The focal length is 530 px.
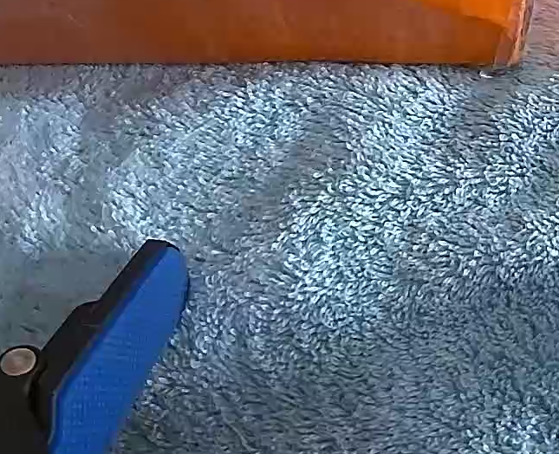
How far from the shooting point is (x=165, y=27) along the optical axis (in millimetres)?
126

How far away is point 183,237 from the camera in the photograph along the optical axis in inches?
4.97

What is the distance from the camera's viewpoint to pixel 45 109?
154mm

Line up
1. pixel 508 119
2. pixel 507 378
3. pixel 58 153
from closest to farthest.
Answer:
pixel 507 378 → pixel 508 119 → pixel 58 153

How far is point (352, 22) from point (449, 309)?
0.227ft

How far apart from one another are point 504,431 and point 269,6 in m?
0.103

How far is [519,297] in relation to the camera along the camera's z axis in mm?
103

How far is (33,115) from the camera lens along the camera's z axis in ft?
0.505

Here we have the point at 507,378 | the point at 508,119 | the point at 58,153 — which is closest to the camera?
the point at 507,378

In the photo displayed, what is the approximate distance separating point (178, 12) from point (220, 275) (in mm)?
61

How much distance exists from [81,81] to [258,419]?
112 millimetres

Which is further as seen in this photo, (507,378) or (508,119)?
(508,119)

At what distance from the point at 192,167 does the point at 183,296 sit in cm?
3.5

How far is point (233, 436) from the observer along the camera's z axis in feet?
0.342

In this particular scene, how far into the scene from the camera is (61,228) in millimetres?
134

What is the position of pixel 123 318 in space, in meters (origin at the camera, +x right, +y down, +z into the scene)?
(-0.029, 0.018, 0.095)

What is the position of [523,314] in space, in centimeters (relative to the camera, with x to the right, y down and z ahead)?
(4.9, 2.0, 10.2)

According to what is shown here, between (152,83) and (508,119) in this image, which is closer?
(508,119)

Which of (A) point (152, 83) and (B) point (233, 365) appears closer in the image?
(B) point (233, 365)

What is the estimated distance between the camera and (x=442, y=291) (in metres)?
0.108

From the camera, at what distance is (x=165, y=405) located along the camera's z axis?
0.109 m

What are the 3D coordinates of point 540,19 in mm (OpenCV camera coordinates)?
(74, -58, 131)
